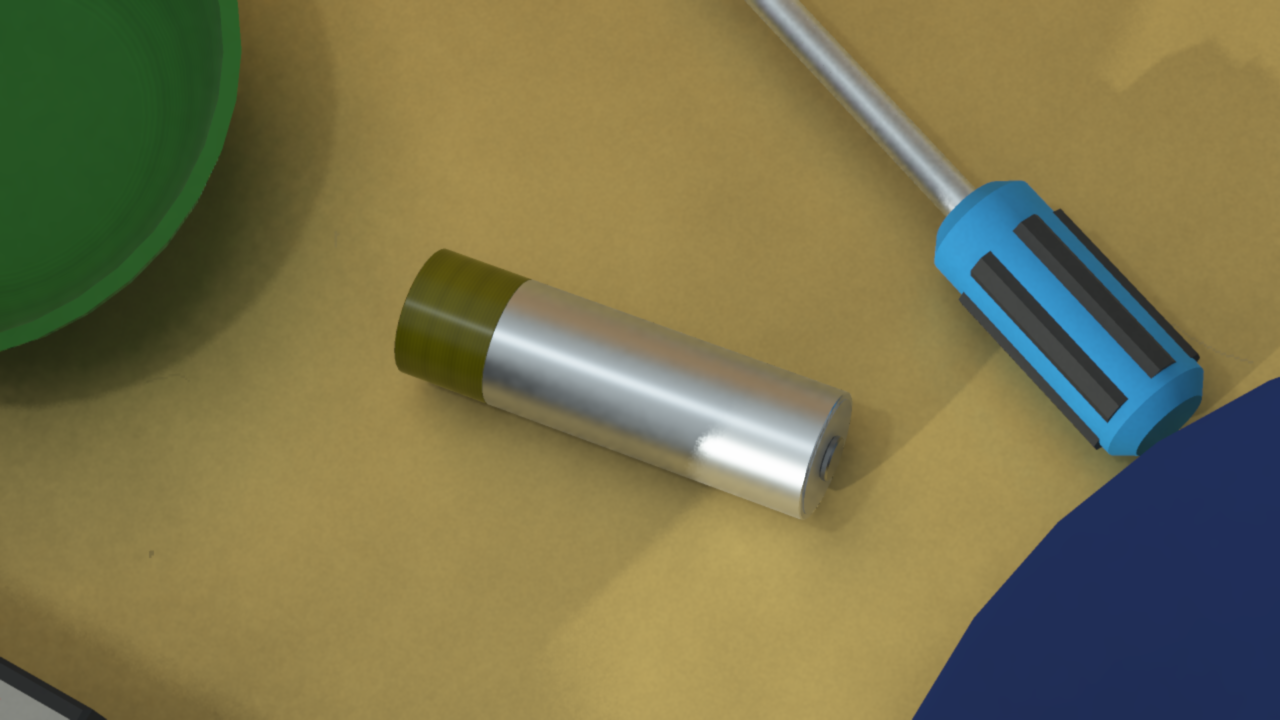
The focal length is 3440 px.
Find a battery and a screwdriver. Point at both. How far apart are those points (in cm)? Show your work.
Battery: pixel (623, 382), depth ≈ 52.8 cm
Screwdriver: pixel (1025, 271), depth ≈ 52.5 cm
Difference in the image plane ≈ 6.4 cm
Depth difference = 52.8 - 52.5 = 0.3 cm
Total distance = √(difference in the image plane² + depth difference²) = √(6.4² + 0.3²) = 6.4 cm
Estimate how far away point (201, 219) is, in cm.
57.1
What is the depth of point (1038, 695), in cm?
50.5
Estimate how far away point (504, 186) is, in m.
0.56
